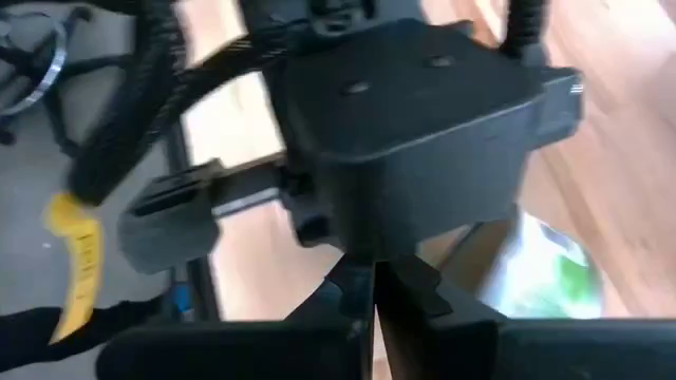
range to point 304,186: 12.4 centimetres
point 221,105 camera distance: 25.9 centimetres
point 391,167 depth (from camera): 6.5 centimetres
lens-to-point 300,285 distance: 21.3 centimetres
